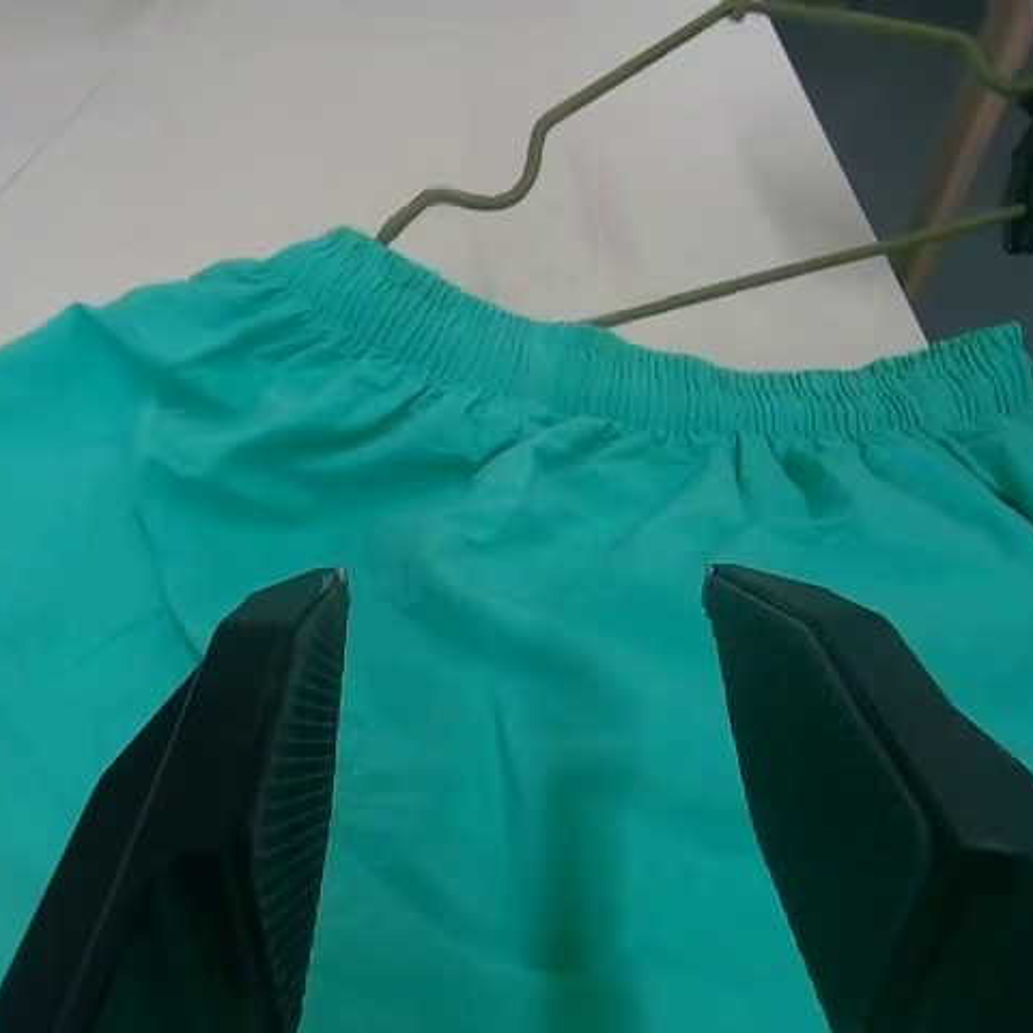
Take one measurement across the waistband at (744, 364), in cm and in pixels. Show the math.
True span ≈ 21.1 cm
Endpoints: (301, 301), (1028, 406)
Apparent span = √((1028 − 301)² + (406 − 301)²) = 735 px
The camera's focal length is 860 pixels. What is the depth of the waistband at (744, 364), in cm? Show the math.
Depth = focal length × true span ÷ apparent span = 860 × 21.1 ÷ 735 = 24.7 cm
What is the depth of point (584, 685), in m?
0.17
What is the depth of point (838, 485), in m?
0.22
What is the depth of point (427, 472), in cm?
22.7
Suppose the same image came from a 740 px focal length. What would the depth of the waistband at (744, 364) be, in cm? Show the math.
Depth = focal length × true span ÷ apparent span = 740 × 21.1 ÷ 735 = 21.2 cm
